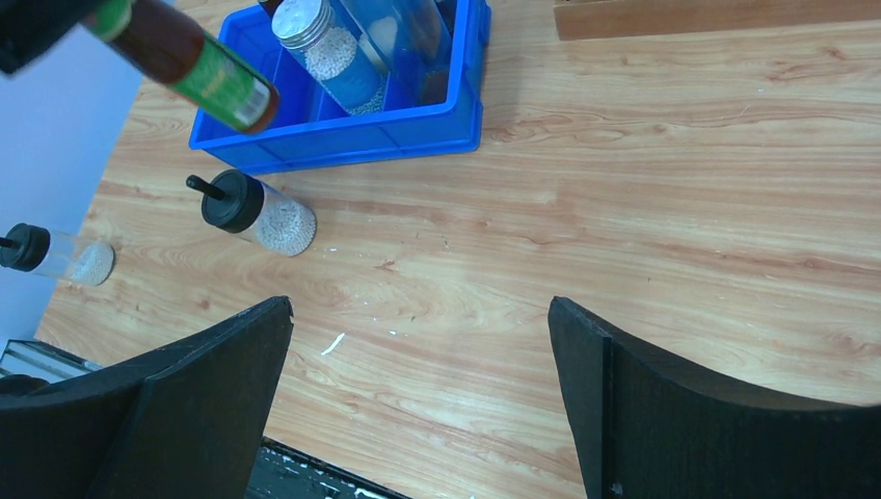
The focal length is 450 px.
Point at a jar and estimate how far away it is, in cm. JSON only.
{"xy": [248, 210], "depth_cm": 44.0}
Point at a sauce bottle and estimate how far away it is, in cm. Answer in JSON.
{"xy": [154, 35], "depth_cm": 29.4}
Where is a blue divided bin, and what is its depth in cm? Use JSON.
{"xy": [313, 137], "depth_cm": 48.1}
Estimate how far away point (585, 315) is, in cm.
12.0
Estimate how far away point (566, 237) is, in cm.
40.8
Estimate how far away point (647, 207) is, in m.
0.387
